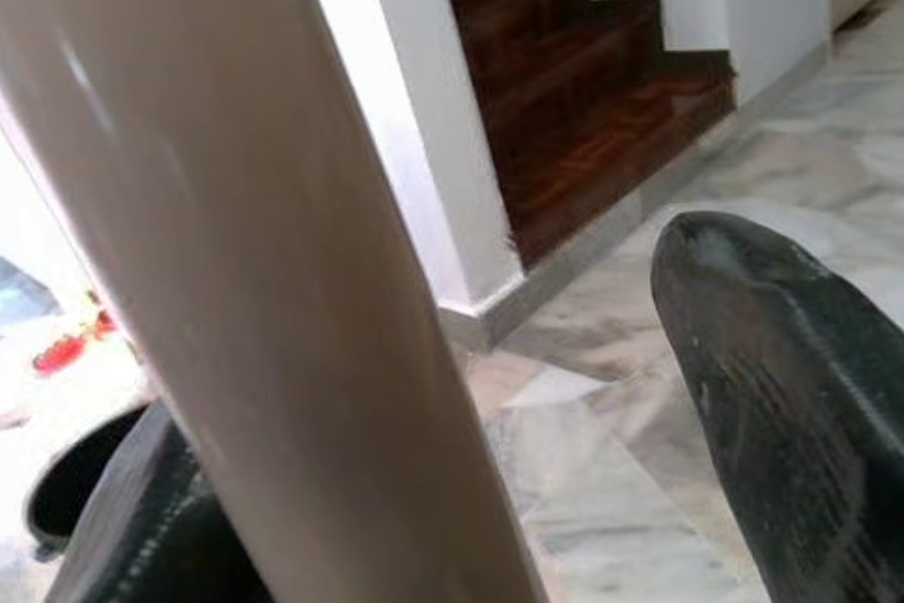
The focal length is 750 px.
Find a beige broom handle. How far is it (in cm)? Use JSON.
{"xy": [217, 316], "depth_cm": 6.1}
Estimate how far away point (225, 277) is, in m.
0.060
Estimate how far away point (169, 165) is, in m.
0.057
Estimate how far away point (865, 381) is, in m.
0.060
